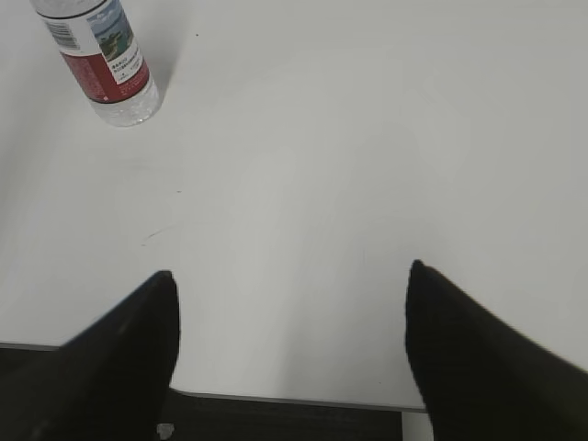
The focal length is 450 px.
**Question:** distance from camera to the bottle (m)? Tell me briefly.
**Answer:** Maybe 0.360 m.

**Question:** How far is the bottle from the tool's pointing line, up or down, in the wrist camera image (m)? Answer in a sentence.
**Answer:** Shift 0.048 m up to line up.

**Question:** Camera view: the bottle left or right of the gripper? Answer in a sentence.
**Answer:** I'd say left.

